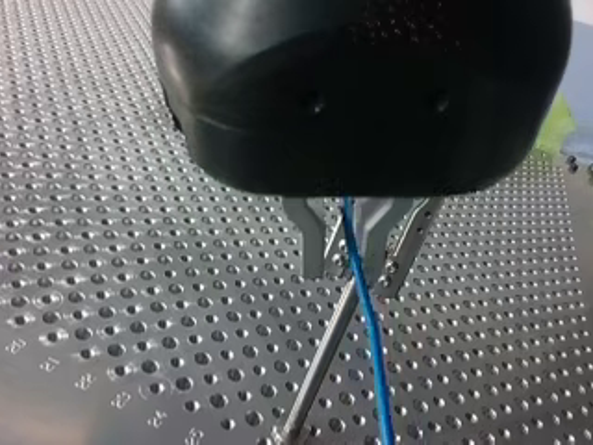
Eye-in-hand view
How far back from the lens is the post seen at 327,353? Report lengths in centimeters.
24.2 cm
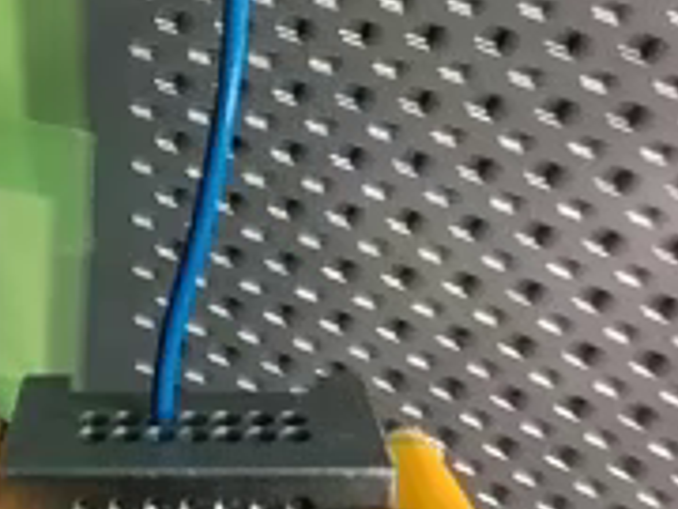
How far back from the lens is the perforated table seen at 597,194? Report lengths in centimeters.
35.9 cm
